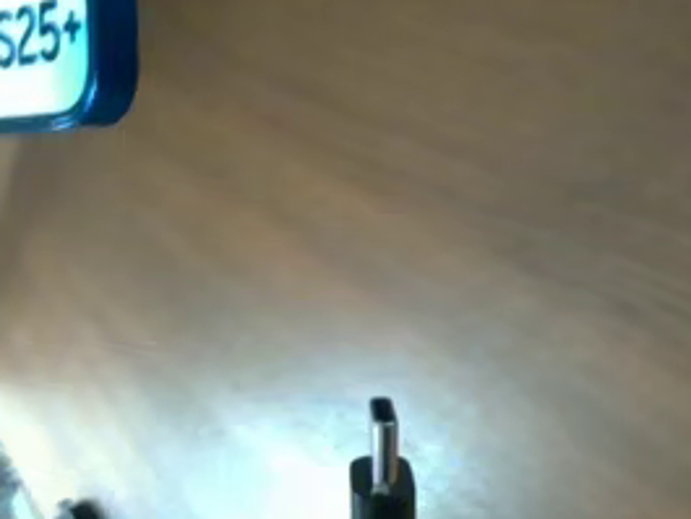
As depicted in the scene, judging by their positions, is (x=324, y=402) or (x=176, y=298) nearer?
(x=324, y=402)

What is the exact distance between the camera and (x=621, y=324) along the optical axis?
33.8 cm

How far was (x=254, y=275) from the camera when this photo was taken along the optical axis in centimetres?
54.0

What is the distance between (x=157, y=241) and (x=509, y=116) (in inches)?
12.89

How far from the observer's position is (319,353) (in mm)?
479

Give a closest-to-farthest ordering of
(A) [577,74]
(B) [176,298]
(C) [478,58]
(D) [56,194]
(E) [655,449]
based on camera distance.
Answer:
(E) [655,449], (A) [577,74], (C) [478,58], (B) [176,298], (D) [56,194]

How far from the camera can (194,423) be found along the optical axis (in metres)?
0.564

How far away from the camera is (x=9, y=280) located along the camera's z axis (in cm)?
86.2

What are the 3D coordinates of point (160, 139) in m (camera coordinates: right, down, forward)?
(-0.141, -0.092, 0.670)

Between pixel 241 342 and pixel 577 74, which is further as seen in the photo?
pixel 241 342

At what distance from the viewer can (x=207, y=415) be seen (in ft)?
1.819

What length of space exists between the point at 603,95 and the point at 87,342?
0.491 meters

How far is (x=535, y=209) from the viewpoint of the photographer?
38.2cm

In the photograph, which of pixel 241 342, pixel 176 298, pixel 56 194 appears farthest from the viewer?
pixel 56 194

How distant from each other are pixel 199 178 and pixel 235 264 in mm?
87

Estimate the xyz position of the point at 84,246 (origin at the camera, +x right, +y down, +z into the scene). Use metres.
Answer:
(-0.222, -0.010, 0.742)

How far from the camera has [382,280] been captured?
0.450 meters

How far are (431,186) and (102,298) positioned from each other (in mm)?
360

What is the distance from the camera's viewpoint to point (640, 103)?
0.351m

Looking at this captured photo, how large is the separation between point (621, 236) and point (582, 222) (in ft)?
0.068

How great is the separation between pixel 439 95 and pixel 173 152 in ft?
0.890

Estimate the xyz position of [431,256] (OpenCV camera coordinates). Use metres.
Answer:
(0.044, -0.001, 0.426)

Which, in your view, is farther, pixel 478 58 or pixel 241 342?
pixel 241 342
